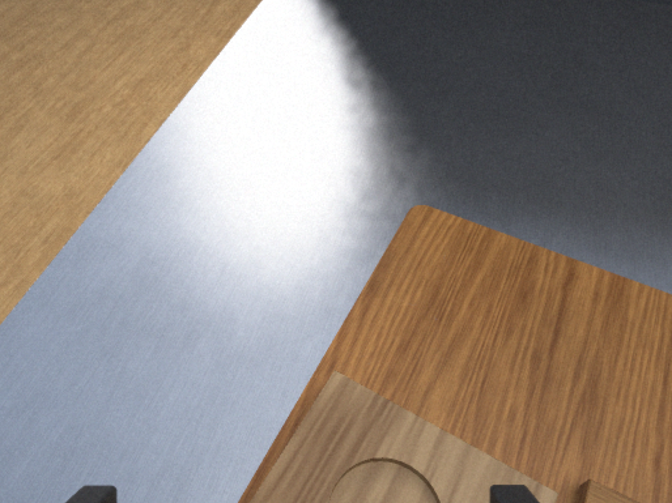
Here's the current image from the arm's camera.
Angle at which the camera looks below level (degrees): 51
